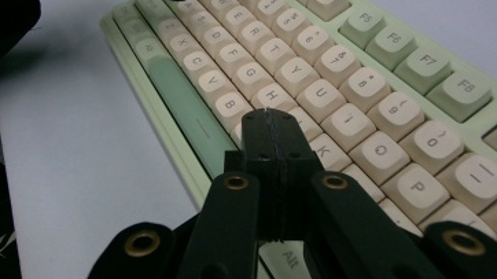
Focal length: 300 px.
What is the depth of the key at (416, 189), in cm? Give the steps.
Actual span ≈ 1.7 cm
Endpoints: (399, 207), (430, 176)
Span in the image = √((430 − 399)² + (207 − 176)²) = 44 px
Depth = focal length × actual span / span in the image = 300 × 1.7 / 44 = 11.6 cm
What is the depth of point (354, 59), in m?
0.146
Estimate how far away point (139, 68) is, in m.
0.185
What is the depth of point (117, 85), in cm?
21.2
